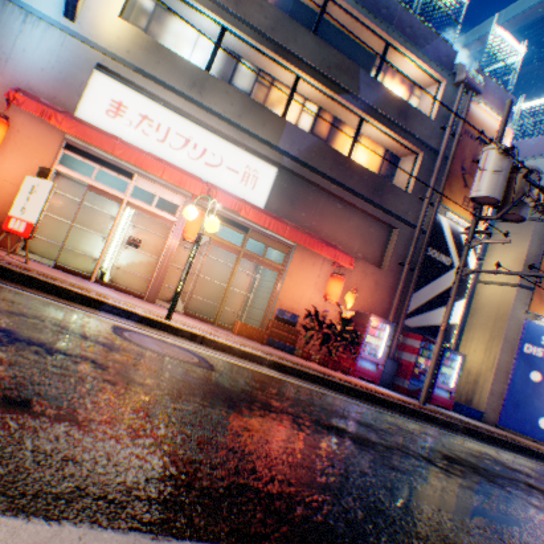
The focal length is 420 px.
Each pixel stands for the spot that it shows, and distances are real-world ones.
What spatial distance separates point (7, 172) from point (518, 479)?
37.1 ft

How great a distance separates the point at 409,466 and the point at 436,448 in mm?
2405

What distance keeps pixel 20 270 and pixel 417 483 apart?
560 centimetres

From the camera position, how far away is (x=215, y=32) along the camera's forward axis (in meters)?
12.5

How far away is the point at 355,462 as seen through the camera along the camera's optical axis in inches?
134

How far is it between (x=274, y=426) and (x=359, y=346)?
36.1 feet

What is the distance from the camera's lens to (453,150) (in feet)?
54.0

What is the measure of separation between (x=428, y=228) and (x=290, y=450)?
1444cm

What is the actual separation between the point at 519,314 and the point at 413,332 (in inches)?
216

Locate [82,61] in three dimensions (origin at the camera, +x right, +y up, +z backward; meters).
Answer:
(-4.89, 5.44, -10.02)

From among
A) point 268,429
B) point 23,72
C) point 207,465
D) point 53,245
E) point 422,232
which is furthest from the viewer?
point 422,232

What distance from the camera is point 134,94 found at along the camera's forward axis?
11.0 m

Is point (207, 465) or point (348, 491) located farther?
point (348, 491)

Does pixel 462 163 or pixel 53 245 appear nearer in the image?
pixel 53 245

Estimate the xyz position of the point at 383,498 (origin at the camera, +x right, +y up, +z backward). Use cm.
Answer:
(64, -135, -277)

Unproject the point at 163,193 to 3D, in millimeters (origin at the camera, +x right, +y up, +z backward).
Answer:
(-3106, 2230, -11531)

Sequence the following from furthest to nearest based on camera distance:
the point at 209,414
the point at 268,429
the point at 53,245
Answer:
the point at 53,245 > the point at 268,429 > the point at 209,414

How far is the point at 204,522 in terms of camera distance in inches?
60.2

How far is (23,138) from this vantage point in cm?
946

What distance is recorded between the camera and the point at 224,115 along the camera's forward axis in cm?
1212

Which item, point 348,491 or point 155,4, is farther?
point 155,4

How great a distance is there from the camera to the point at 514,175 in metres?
13.8

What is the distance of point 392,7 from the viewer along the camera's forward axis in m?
15.1
